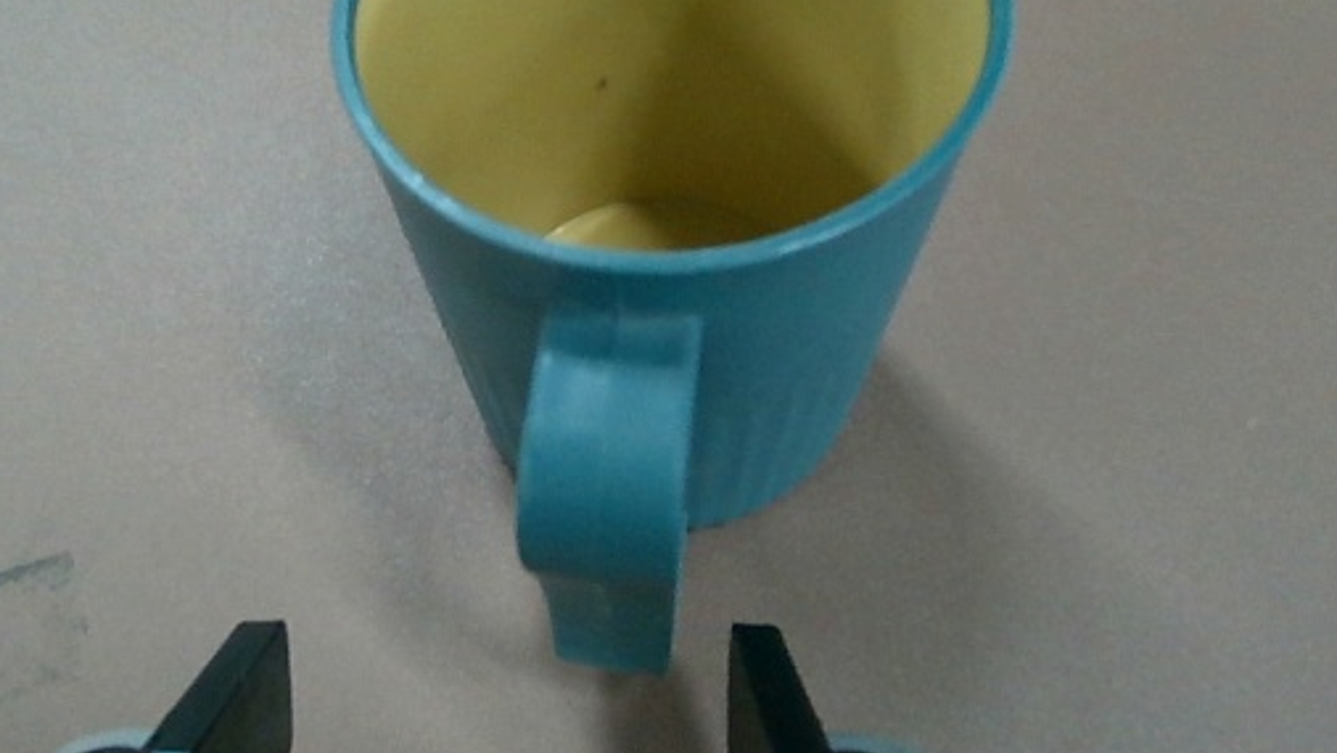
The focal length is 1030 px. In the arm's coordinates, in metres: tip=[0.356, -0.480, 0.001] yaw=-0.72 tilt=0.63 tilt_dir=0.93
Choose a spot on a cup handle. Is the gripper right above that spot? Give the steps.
Cup handle: pixel (611, 492)
Where the gripper would land: (516, 718)
Offset right in the picture ≈ 0.020 m
Offset up in the picture ≈ 0.008 m
Picture right, in the arm's axes = (cos(yaw), sin(yaw)) = (cos(-0.72), sin(-0.72)) = (0.752, -0.659)
Picture up, in the arm's axes = (-sin(yaw), cos(yaw)) = (0.659, 0.752)
Move = offset right * picture right + offset up * picture up = 0.020 * (0.752, -0.659) + 0.008 * (0.659, 0.752) = (0.020, -0.007) m
Goal = tip + move = (0.356, -0.480) + (0.020, -0.007) = (0.376, -0.487) m
Distance to move = sqrt(0.020^2 + (-0.007)^2) = 0.021 m
Lined up (within 0.02 m)? 0.021 >= 0.02, so no
